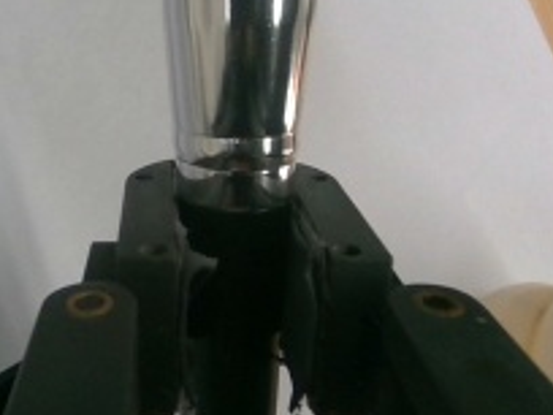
- Can you estimate how far pixel (283, 307) is from pixel (229, 142)?
(1) 1.1 inches
(2) 1.9 inches
(3) 0.6 inches
(4) 3.4 inches
- 1
- Out of pixel (229, 142) and pixel (1, 191), which is closer in?
(1) pixel (1, 191)
(2) pixel (229, 142)
- 2
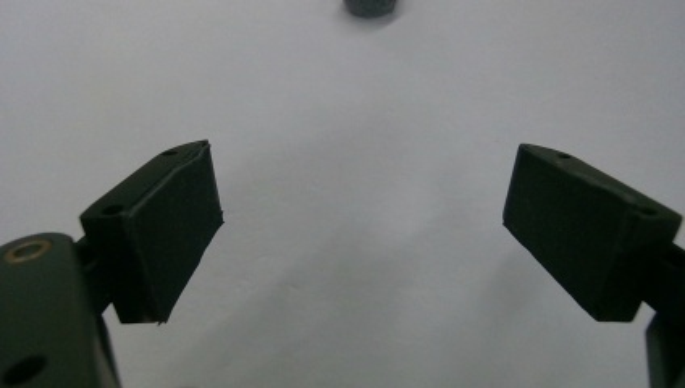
- Can you estimate how far pixel (88, 338) is from pixel (401, 301)?
(1) 2.6 inches
(2) 3.8 inches
(3) 7.7 inches
(4) 5.4 inches
- 2
- Out of pixel (485, 372) and pixel (88, 338), which is closer in?
(1) pixel (485, 372)
(2) pixel (88, 338)
- 2
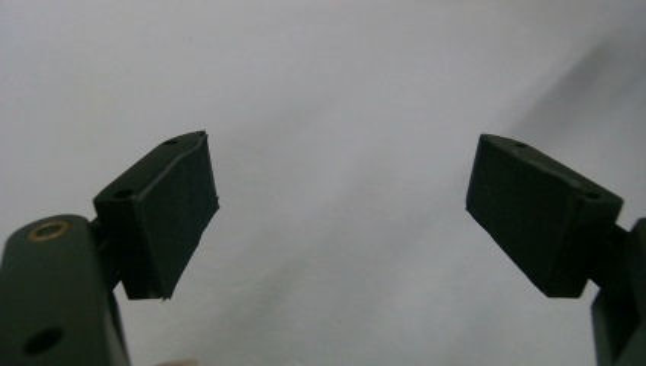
- Can you estimate how far pixel (188, 253) is from pixel (325, 247)?
(1) 3.2 inches
(2) 5.5 inches
- 1
- Out of pixel (514, 48) and pixel (377, 275), which is closer in?
(1) pixel (377, 275)
(2) pixel (514, 48)
- 1
